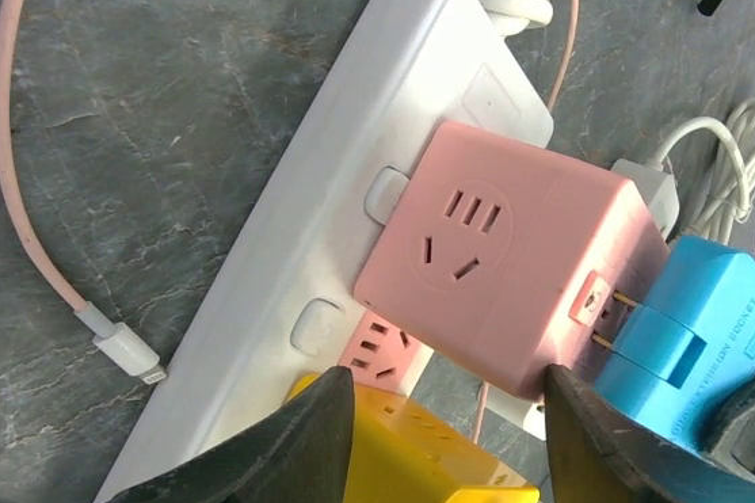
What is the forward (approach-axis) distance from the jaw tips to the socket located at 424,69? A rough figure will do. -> about 7cm
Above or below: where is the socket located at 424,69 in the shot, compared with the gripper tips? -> above
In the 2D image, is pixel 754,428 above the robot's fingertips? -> no
